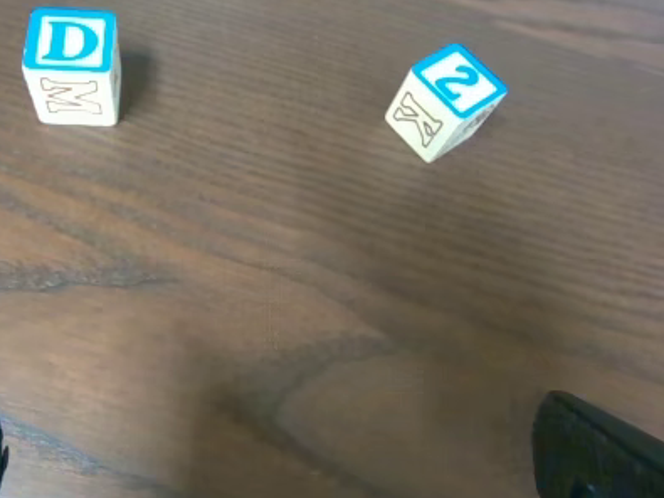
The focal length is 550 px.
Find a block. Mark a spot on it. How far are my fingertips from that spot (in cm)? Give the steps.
Where the fingertips would meet: at (258, 437), depth ~ 9.5 cm
Block: at (449, 96), depth ~ 20.4 cm
Ahead = object depth - fingertip depth = 20.4 - 9.5 = 10.9 cm
Right of the fingertips ~ 7.2 cm
Down from the fingertips ~ -8.7 cm
Straight-line distance = sqrt(ahead**2 + right**2 + down**2) = sqrt(10.9**2 + 7.2**2 + (-8.7)**2) = 15.7 cm
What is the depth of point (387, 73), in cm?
24.6
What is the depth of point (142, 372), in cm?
17.5
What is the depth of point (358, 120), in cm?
23.2
